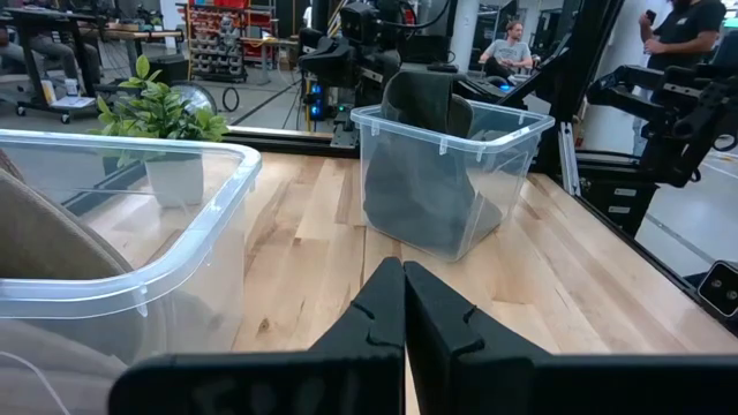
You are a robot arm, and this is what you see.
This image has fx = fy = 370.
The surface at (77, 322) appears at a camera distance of 6.1 inches.
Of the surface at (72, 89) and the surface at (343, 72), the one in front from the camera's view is the surface at (343, 72).
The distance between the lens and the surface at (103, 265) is 7.0 inches.
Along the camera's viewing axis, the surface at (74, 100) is 119.1 inches out.
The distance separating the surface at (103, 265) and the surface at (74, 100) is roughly 149.0 inches.
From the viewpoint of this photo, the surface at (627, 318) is 15.6 inches away.
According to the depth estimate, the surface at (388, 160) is 17.8 inches from the camera.
